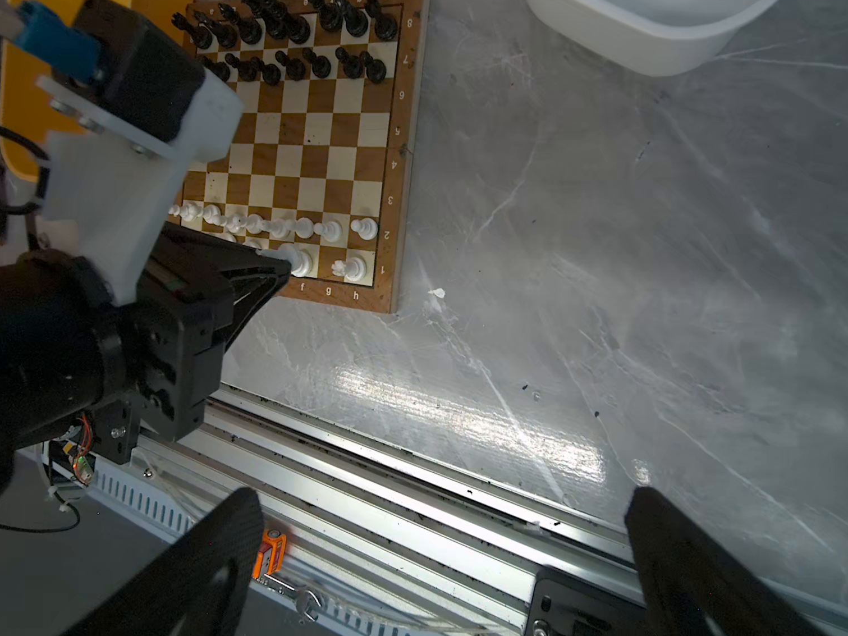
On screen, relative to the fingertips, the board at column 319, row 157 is higher.
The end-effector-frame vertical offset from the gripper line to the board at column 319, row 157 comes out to 1.6in up.
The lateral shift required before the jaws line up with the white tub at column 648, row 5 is 5.5in to the right.
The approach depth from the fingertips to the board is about 10.4in.
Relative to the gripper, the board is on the left.
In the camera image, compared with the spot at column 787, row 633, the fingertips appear higher.
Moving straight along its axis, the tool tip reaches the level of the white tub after 9.6in.
